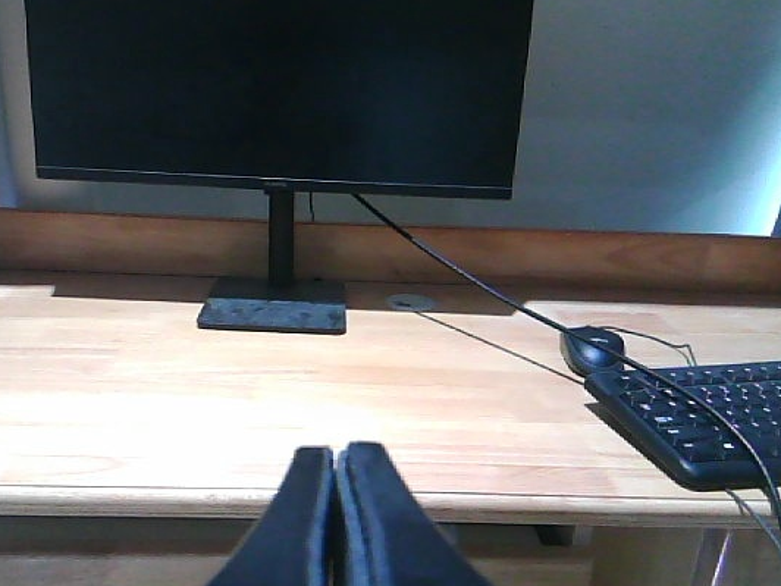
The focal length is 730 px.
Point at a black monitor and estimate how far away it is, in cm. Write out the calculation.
Pixel: (279, 82)
Edge pixels: (35, 160), (514, 160)
Apparent size = 514 - 35 = 479 px
Real size ≈ 52.9 cm
Distance from the camera = focal length * real size / apparent size = 730 * 52.9 / 479 = 80.6 cm
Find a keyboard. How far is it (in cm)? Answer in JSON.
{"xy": [687, 426], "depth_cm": 59.8}
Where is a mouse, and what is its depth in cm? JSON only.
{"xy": [590, 353], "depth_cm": 75.2}
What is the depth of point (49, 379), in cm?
68.6
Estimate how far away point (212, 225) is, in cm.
99.4
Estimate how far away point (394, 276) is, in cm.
102.0
